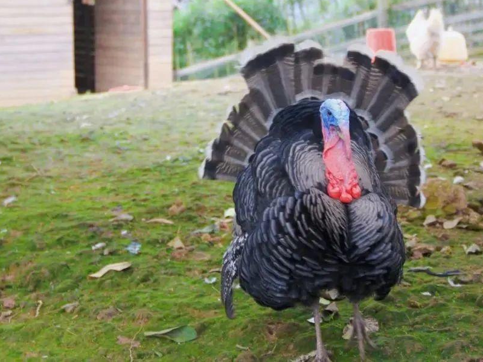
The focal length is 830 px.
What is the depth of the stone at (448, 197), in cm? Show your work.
Edge pixels: (425, 195), (466, 195)
True span ≈ 24.9 cm
Span in pixels = 466 − 425 = 41 px
Distance = focal length × true span / span in pixels = 830 × 24.9 / 41 = 504.1 cm
